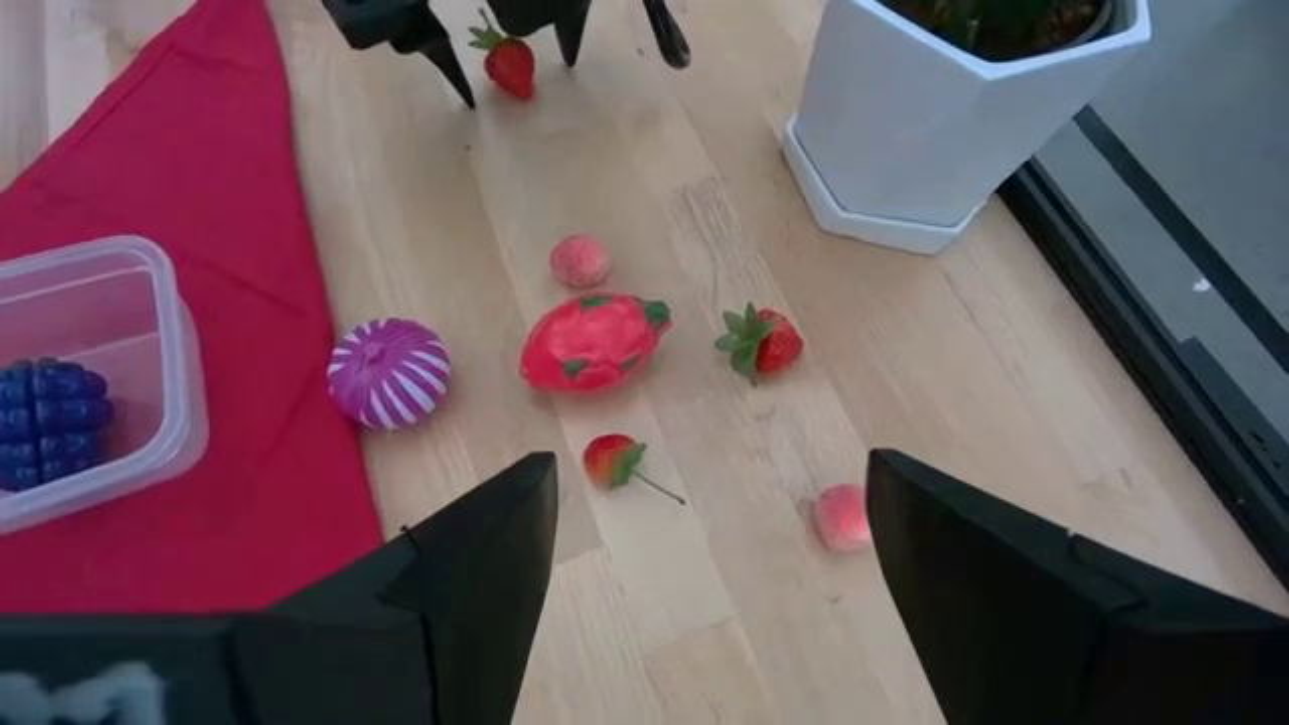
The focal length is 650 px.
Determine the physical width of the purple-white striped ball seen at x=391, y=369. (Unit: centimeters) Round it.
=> 5 cm
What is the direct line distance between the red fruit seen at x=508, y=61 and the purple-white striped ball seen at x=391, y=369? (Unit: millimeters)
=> 217 mm
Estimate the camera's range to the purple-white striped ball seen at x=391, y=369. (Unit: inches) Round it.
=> 12 in
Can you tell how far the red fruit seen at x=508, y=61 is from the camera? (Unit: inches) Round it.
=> 16 in
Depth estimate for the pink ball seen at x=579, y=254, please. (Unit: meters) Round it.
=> 0.35 m
